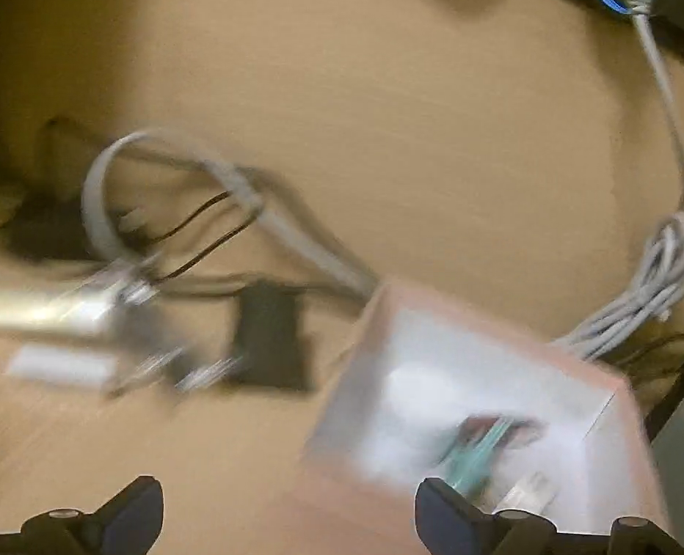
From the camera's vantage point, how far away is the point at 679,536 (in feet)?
0.810

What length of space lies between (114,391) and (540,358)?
282 millimetres

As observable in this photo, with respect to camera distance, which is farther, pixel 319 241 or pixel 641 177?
pixel 319 241

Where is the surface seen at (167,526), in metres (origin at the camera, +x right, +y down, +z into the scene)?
(-0.080, 0.114, 0.223)

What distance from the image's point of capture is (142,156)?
1.435 feet

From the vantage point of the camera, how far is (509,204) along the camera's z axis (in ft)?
1.274

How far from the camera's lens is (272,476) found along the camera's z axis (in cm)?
27.3

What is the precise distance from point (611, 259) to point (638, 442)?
148mm

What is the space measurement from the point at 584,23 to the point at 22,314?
1.401ft

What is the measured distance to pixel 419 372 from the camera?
1.083ft

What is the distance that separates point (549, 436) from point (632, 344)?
0.098 meters

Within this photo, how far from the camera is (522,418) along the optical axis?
0.355 m

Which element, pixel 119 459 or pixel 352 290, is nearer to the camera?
pixel 119 459

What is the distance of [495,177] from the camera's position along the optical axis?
15.13 inches

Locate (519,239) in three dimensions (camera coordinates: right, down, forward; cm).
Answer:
(13.3, -3.1, 39.5)

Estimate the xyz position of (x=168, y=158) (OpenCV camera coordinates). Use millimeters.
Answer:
(-141, -101, 428)

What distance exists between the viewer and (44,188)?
430 mm

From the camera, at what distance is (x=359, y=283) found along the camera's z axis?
1.367 feet

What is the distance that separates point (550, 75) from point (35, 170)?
45.8cm

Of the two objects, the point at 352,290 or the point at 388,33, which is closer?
the point at 388,33

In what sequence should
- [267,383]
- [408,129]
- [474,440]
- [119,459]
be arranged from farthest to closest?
[408,129] > [267,383] > [474,440] > [119,459]

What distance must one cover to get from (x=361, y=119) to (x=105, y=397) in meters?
0.261

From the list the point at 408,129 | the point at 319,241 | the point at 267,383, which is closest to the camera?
the point at 267,383
